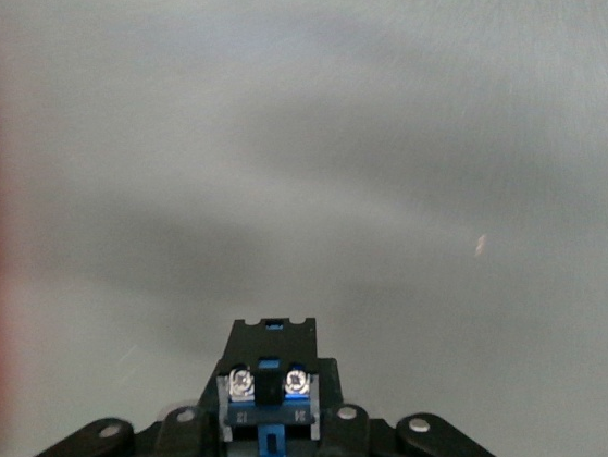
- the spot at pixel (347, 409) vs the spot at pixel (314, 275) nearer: spot at pixel (347, 409)
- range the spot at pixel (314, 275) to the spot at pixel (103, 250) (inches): 4
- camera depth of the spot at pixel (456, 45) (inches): 7
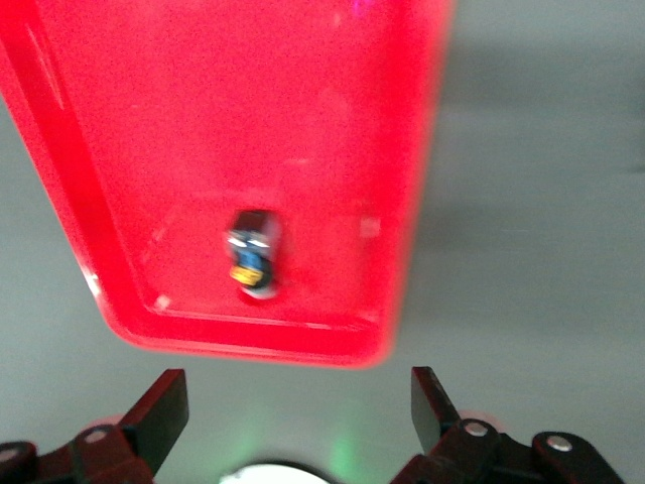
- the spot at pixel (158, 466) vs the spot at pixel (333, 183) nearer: spot at pixel (158, 466)
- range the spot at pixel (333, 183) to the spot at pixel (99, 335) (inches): 13
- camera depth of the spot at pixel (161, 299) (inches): 15
